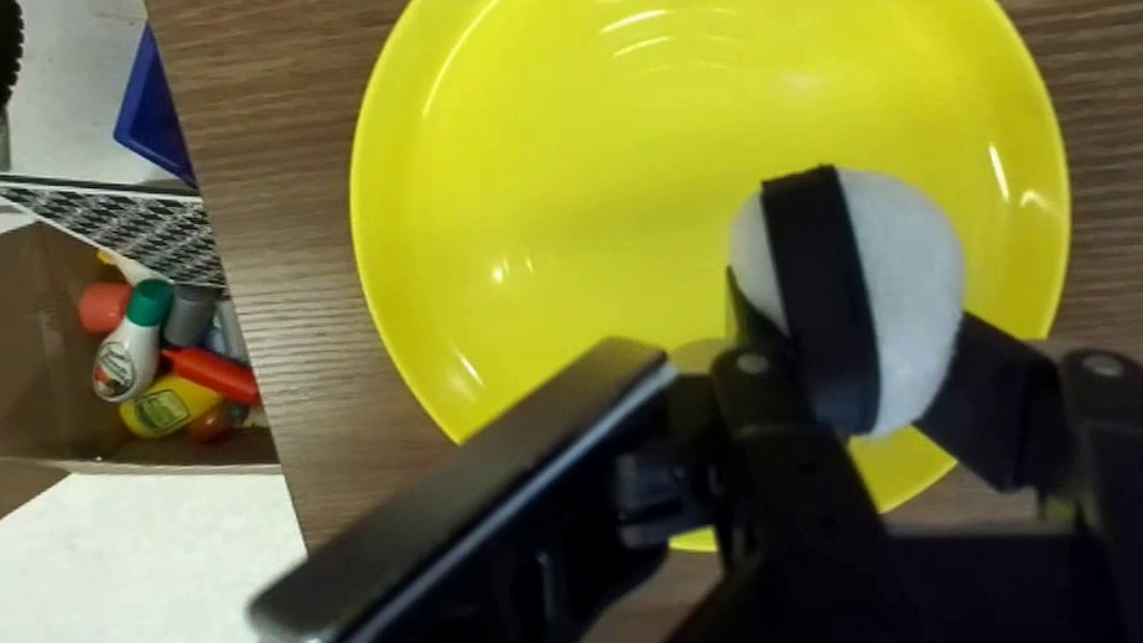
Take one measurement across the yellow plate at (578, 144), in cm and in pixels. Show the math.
Actual size ≈ 18.5 cm
Edge pixels: (349, 186), (1034, 65)
Apparent size = √((1034 - 349)² + (186 - 65)²) = 696 px
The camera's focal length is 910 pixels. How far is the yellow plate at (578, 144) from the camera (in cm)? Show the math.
Distance from the camera = focal length × actual size / apparent size = 910 × 18.5 / 696 = 24.2 cm
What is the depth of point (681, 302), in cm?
27.1
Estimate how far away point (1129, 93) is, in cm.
24.4
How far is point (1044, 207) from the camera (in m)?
0.231
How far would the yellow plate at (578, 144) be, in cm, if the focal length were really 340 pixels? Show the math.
Distance from the camera = focal length × actual size / apparent size = 340 × 18.5 / 696 = 9.0 cm
